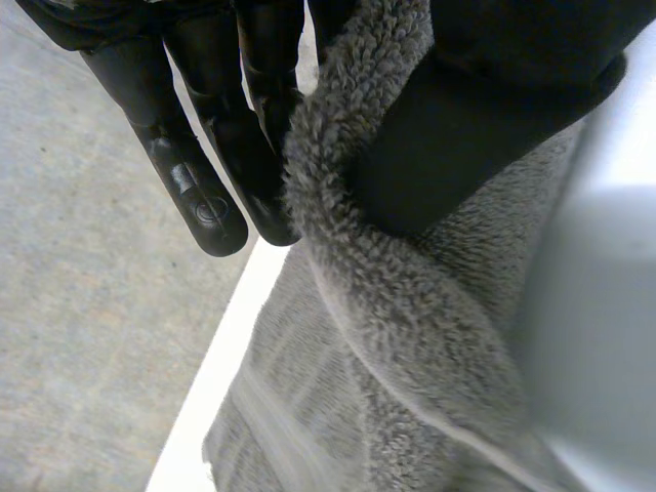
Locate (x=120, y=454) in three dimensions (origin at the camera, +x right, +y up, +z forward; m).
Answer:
(-0.298, -0.294, 0.570)

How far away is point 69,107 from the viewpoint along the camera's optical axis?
55.1 cm

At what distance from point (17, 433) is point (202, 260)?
32.4 centimetres

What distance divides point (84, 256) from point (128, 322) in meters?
0.110

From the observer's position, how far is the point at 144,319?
0.586m

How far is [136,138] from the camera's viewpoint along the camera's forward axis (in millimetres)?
584

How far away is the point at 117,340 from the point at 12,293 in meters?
0.143

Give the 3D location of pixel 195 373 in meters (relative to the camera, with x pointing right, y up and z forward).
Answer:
(-0.204, -0.190, 0.611)

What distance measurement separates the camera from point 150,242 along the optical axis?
1.937ft

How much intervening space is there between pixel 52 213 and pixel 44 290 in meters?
0.105

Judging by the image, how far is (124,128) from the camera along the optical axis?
1.900 feet

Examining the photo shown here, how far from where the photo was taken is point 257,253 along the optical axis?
0.624 meters

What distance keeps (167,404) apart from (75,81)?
48.0cm

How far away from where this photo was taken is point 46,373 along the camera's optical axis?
0.538m

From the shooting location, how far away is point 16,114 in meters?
0.528

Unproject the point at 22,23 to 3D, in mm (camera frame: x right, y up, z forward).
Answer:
(-408, 301, 532)

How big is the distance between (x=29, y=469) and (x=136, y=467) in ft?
0.428

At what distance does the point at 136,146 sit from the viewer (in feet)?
1.918
